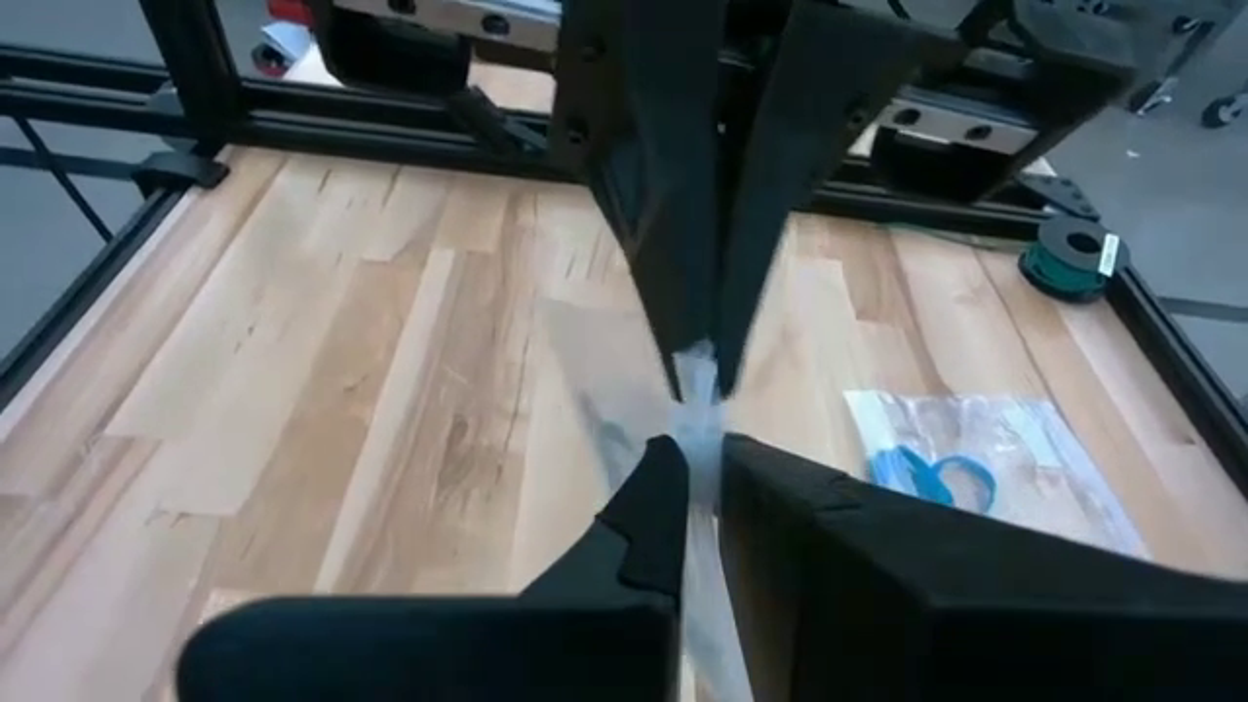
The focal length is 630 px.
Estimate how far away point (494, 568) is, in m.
0.30
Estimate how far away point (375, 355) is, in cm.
37.7
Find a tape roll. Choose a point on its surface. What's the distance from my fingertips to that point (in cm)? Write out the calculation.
Where the fingertips would meet: at (688, 462), depth ≈ 10.9 cm
Tape roll: at (1073, 260), depth ≈ 48.3 cm
Forward = object depth − fingertip depth = 48.3 − 10.9 = 37.4 cm
Right of the fingertips ≈ 33.4 cm
Down from the fingertips ≈ -9.1 cm
Total distance = √(forward² + right² + down²) = √(37.4² + 33.4² + (-9.1)²) = 51.0 cm
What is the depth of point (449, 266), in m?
0.43
